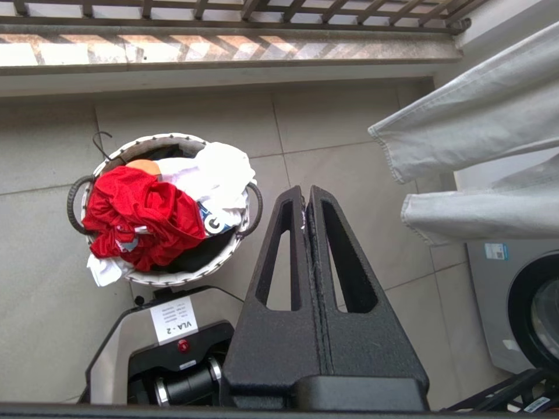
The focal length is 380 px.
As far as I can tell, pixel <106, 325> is 115.2 cm from the camera.
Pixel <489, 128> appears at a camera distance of 81.6 cm.
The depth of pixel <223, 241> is 97.3 cm.
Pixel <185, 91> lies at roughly 127.6 cm from the camera.
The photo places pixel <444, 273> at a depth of 174.0 cm.
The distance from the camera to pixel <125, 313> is 94.2 cm.
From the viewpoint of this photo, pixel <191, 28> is 100.3 cm away.
